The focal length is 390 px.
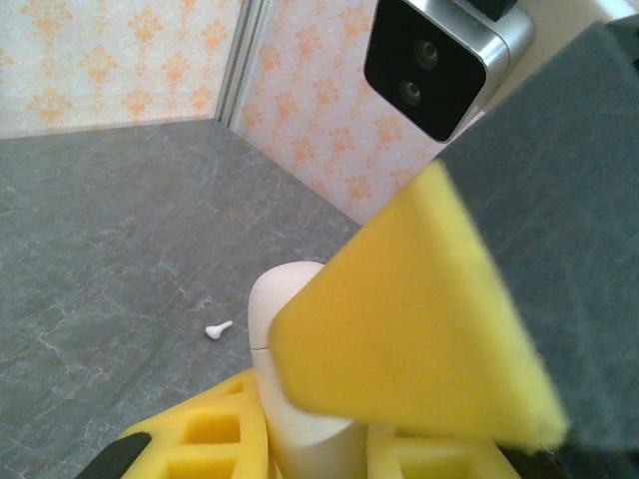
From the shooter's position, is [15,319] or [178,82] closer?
[15,319]

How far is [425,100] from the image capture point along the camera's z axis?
5.06 inches

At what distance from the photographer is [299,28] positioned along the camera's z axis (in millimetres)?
712

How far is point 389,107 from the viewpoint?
0.669m

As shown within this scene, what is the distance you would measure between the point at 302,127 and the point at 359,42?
0.189m

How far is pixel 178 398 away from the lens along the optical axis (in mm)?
350

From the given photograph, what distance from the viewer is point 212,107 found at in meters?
0.827

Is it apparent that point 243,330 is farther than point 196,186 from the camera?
No

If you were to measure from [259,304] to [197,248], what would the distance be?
44.9cm

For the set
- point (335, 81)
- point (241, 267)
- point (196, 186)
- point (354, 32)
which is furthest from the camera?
point (335, 81)

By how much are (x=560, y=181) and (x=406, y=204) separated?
18 millimetres

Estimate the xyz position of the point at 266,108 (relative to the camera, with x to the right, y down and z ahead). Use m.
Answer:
(-0.100, -0.272, 0.806)

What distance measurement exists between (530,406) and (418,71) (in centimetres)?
11.0

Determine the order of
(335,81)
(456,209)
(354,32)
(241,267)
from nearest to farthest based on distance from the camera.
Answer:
(456,209) → (241,267) → (354,32) → (335,81)

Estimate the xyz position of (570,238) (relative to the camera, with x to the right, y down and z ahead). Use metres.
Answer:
(0.029, 0.000, 0.045)

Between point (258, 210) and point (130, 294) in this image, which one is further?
point (258, 210)

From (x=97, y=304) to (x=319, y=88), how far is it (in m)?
0.535

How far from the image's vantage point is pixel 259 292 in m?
0.083

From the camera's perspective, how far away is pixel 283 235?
60.0cm

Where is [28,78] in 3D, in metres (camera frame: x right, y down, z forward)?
(-0.385, -0.218, 0.523)

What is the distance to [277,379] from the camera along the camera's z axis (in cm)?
6.7

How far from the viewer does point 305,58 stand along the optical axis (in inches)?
28.55
